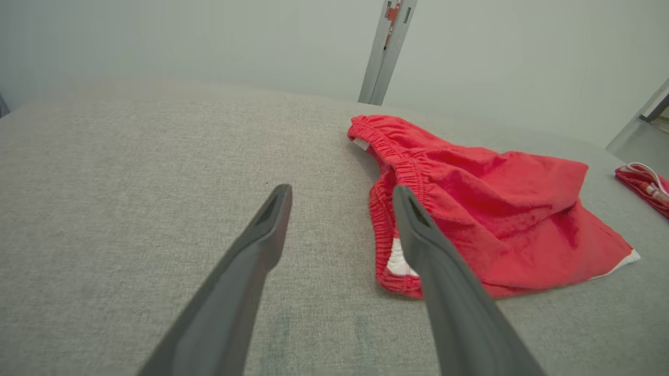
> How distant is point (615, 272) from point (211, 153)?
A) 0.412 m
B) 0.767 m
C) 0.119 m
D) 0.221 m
A) 0.412 m
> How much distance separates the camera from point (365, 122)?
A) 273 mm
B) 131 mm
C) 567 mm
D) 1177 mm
A) 273 mm
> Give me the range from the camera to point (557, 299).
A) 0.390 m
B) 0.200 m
B) 0.200 m
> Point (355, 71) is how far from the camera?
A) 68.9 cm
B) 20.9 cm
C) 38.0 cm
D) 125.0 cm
A) 68.9 cm
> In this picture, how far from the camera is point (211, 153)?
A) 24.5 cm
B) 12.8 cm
A) 24.5 cm
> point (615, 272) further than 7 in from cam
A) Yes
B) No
A) Yes
